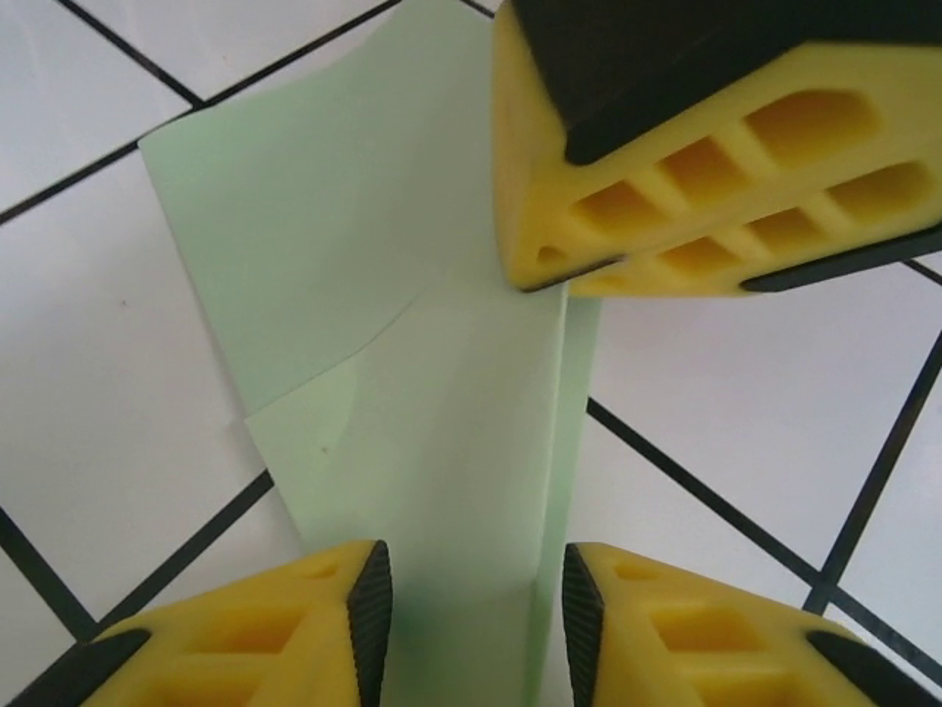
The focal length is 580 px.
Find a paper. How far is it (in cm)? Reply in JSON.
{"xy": [417, 423], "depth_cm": 12.4}
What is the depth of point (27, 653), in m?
0.102
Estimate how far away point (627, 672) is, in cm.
5.9
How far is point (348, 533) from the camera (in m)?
0.114
